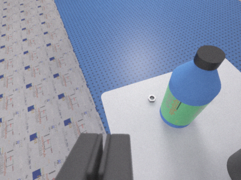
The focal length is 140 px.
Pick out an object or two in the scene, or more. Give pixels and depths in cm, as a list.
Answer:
- nut [152, 96]: 32.5 cm
- bottle [192, 87]: 18.4 cm

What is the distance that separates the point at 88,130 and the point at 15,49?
1.394m

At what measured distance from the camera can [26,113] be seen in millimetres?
1152

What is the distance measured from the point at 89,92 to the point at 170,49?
0.920m

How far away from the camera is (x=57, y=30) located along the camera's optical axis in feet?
5.860

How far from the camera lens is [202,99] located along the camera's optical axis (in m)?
0.186

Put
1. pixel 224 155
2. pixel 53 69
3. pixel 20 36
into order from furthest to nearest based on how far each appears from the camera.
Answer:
pixel 20 36, pixel 53 69, pixel 224 155

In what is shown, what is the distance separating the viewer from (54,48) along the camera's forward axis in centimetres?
158.8

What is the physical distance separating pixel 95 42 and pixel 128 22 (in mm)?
148

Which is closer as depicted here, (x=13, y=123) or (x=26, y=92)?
(x=13, y=123)

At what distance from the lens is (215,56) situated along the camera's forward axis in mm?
160

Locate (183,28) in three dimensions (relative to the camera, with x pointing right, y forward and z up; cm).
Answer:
(20.5, 46.0, 20.2)

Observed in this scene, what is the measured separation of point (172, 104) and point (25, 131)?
1.205 m

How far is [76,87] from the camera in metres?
1.256

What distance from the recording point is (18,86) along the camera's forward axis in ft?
4.355

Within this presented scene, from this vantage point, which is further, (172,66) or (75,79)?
(75,79)

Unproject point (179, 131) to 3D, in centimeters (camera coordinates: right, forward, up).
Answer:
(11.9, 28.2, -8.4)

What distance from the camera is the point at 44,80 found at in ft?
4.378
